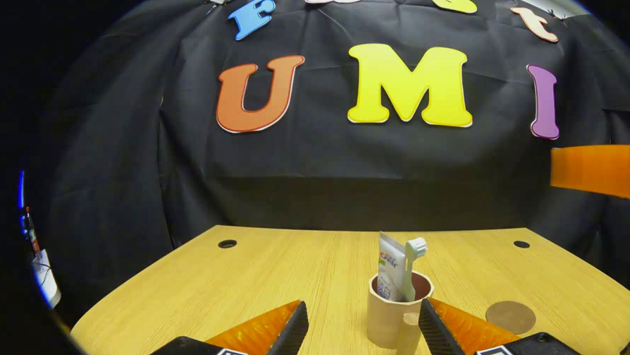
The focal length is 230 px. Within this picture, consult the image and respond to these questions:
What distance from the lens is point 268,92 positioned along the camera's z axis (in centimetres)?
65.2

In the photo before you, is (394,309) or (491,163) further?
(491,163)

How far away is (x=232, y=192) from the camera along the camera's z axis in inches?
26.76

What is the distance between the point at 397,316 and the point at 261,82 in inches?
29.46

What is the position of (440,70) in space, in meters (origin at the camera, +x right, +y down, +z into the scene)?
(0.340, -0.384, 0.527)

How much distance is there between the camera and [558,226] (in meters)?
0.423

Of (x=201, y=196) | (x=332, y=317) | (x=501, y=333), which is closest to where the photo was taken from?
(x=501, y=333)

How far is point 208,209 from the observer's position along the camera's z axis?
715 mm

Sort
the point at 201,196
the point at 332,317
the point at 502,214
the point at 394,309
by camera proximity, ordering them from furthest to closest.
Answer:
the point at 201,196 → the point at 502,214 → the point at 332,317 → the point at 394,309

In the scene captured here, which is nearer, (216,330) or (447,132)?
(216,330)

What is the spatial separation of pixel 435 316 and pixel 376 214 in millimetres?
520

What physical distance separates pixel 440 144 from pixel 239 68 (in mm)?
705

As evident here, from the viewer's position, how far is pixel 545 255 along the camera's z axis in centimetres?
29.6

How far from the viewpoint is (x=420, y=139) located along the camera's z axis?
21.78 inches

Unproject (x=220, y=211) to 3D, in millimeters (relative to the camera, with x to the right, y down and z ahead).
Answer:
(-321, 114, 706)

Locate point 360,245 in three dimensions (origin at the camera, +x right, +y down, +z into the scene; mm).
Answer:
(104, 183, 500)

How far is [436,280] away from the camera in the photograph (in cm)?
30.5

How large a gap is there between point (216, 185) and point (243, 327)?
662mm

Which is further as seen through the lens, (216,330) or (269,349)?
(216,330)

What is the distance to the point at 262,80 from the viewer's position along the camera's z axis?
0.658 m

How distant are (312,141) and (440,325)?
0.585m

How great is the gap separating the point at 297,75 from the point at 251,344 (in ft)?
2.340

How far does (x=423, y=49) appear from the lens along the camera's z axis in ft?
1.769
